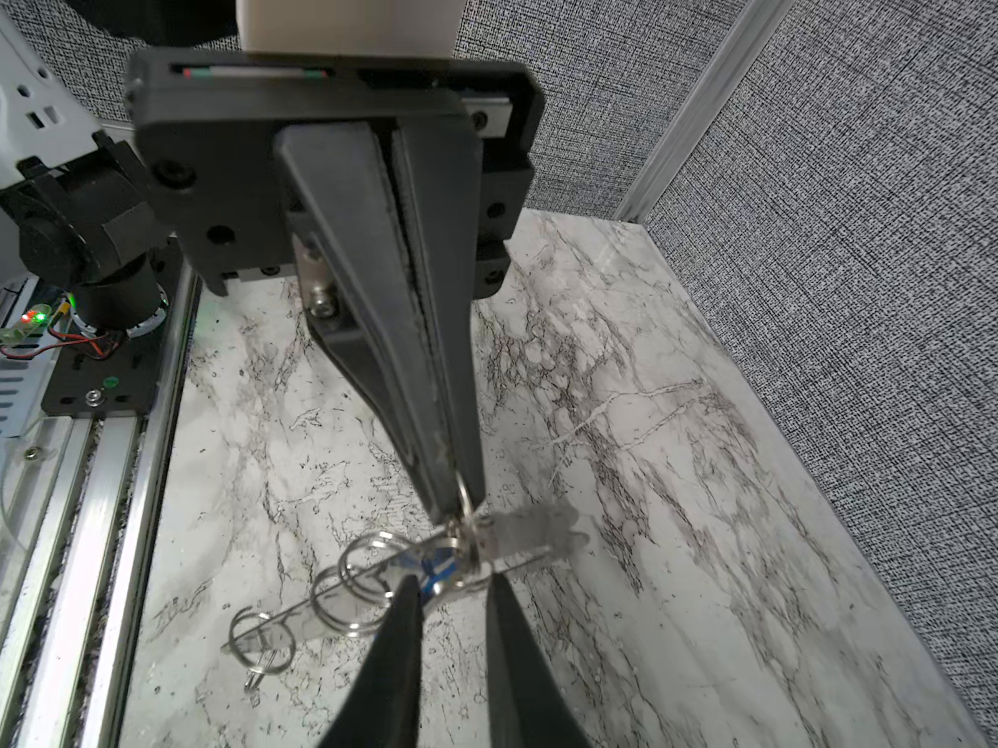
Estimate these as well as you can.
<question>Which side of the fingers is the black metal base plate at x=123, y=378 on, and how far over?</question>
<answer>I'd say 0.274 metres left.</answer>
<question>Robot, how far forward along the tool axis is the black metal base plate at x=123, y=378 from your fingertips?</question>
<answer>It's 0.246 metres.</answer>
